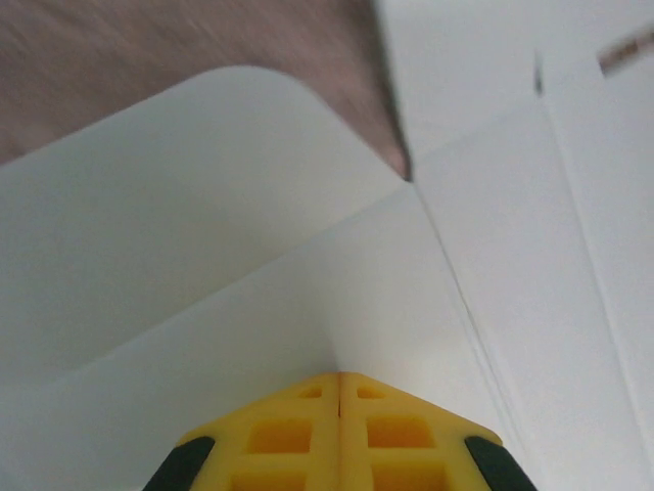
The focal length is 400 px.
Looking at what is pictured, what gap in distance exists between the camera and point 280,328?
0.296 feet

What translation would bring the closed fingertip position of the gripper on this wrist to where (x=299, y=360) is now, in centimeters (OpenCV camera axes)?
(-0.9, -0.9, 0.0)

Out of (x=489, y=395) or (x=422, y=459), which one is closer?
(x=422, y=459)

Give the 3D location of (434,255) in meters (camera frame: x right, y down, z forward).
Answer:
(0.025, 0.002, 0.097)

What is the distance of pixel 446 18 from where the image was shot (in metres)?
0.087

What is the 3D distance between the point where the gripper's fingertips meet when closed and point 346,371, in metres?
0.007

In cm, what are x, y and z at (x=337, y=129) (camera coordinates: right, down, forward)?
(0.1, -2.5, 8.5)

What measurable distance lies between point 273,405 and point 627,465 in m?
0.132

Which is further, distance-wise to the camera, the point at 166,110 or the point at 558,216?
the point at 558,216

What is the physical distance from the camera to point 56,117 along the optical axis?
7.1cm

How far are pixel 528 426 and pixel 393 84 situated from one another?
103mm

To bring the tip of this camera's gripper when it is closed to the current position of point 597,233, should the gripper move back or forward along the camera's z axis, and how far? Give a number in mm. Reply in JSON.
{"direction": "forward", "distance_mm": 17}

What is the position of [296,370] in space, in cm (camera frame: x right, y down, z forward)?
(-0.8, 2.9, 9.3)

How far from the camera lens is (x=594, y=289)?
0.373 ft

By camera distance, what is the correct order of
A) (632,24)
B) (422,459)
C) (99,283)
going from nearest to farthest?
1. (422,459)
2. (99,283)
3. (632,24)

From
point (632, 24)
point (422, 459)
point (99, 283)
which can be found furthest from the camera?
point (632, 24)

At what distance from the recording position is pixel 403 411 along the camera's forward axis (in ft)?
0.233

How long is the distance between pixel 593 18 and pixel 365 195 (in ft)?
0.238

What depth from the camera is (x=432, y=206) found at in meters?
0.095

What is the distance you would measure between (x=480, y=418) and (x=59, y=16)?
0.432 feet

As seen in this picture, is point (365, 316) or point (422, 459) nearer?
point (422, 459)

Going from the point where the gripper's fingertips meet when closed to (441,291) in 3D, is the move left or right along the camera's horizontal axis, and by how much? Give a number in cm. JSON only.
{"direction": "right", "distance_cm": 2.6}

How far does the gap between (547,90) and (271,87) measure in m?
0.068

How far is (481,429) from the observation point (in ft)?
0.215

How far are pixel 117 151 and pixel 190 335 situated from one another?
3.9 centimetres

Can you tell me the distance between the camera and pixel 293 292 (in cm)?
8.9

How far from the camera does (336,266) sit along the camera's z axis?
3.58 inches
